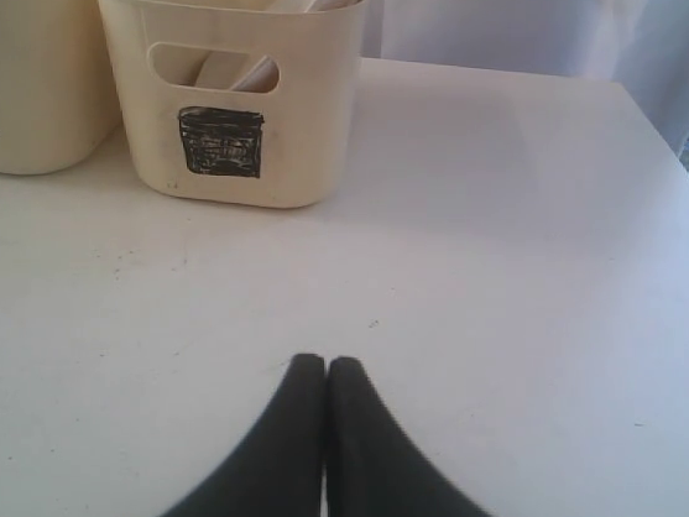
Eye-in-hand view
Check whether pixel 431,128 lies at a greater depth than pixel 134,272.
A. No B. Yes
B

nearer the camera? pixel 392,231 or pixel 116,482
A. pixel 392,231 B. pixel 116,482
B

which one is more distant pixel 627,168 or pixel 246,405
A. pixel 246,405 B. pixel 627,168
B

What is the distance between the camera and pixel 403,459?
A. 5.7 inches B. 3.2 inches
B

